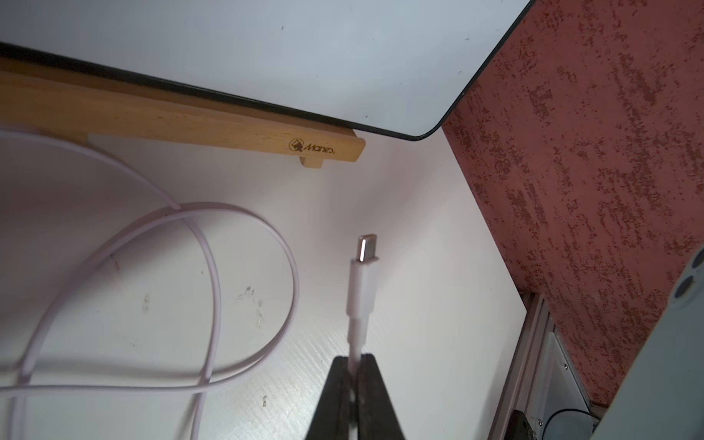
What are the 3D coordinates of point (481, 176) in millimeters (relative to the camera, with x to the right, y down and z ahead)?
(231, -74, 461)

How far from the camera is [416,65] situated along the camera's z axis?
0.642 ft

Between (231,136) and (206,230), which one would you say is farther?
(206,230)

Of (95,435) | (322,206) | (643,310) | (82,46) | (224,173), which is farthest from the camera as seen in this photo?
(643,310)

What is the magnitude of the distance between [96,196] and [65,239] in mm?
27

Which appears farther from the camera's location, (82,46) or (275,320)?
(275,320)

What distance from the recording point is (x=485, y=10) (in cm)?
18.4

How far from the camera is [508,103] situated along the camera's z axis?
38.7 centimetres

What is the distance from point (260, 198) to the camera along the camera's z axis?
0.210 m

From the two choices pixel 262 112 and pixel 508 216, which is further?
pixel 508 216

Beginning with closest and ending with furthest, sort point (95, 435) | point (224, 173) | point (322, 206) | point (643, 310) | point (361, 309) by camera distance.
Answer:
1. point (361, 309)
2. point (95, 435)
3. point (224, 173)
4. point (322, 206)
5. point (643, 310)

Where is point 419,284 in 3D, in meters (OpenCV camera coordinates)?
(0.079, 0.070, 0.302)

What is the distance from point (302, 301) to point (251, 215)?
0.078 m

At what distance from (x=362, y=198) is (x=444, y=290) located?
0.518 ft

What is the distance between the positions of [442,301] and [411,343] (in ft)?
0.235

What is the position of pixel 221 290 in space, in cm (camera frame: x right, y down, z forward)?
(-9.2, 4.7, 18.2)

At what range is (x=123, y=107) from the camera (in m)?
0.124

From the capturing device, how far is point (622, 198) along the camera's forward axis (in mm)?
350

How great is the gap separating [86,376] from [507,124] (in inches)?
20.14

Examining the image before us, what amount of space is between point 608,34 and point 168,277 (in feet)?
1.599

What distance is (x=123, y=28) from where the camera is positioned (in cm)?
11.6

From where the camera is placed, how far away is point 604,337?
45.8 centimetres

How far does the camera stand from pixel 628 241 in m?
0.367
